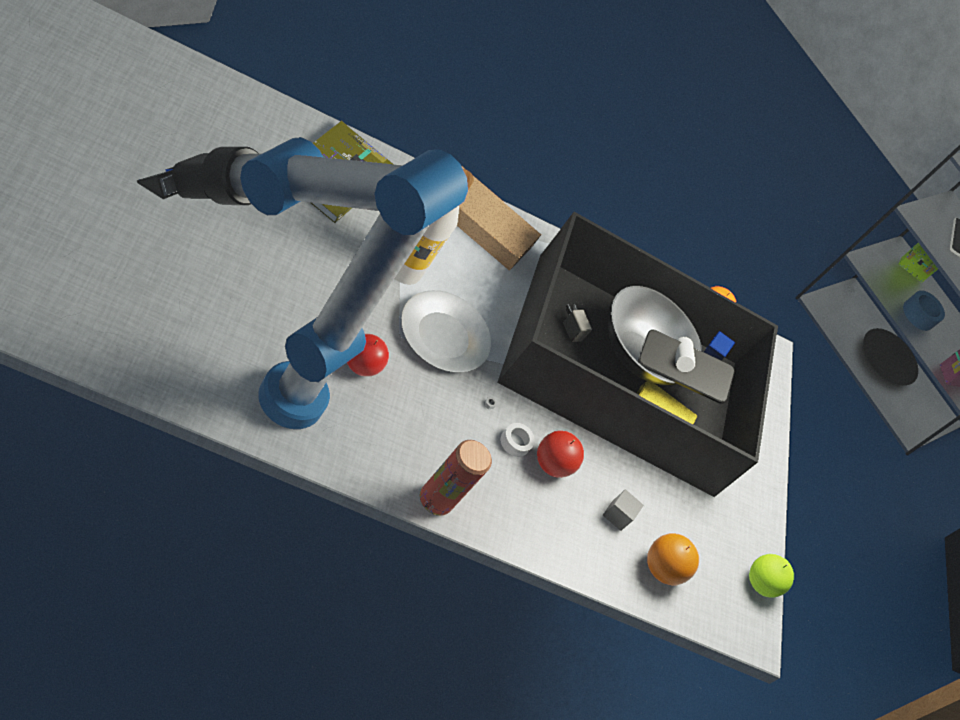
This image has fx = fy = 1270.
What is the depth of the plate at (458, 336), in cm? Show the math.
Actual size ~ 14.9 cm
Opposite edges: (403, 309), (489, 352)
Size in pixels = sqrt((489 - 403)**2 + (352 - 309)**2) = 96 px
Distance from the camera = focal length * actual size / size in pixels = 1270 * 14.9 / 96 = 197.1 cm
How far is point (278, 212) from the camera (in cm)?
152.8
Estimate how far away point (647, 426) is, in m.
1.940
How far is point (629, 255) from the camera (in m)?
2.093
